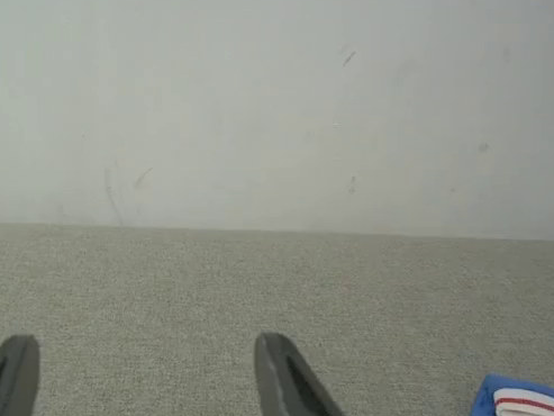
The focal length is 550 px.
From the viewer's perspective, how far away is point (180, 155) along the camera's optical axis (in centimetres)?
60.0

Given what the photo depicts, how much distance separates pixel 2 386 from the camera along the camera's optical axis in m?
0.079

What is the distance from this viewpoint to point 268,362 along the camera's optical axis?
0.098 m

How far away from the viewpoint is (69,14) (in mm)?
524

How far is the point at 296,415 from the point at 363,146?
551 mm

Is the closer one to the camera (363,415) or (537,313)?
(363,415)

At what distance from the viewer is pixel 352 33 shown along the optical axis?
565 mm

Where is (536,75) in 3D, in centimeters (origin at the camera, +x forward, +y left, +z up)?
(60.5, -24.4, 12.4)

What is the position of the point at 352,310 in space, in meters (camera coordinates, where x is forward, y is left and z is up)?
(0.370, -0.047, -0.067)

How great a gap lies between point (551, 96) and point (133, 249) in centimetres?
44.2

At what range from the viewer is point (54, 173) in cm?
59.3

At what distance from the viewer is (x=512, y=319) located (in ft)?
1.245

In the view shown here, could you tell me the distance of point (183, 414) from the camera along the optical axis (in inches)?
10.45

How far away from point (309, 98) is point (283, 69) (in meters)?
0.040

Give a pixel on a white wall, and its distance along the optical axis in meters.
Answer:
(126, 48), 0.545 meters

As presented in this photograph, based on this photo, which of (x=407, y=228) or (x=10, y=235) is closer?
(x=10, y=235)

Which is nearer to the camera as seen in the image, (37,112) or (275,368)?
(275,368)

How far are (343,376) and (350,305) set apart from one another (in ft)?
0.248
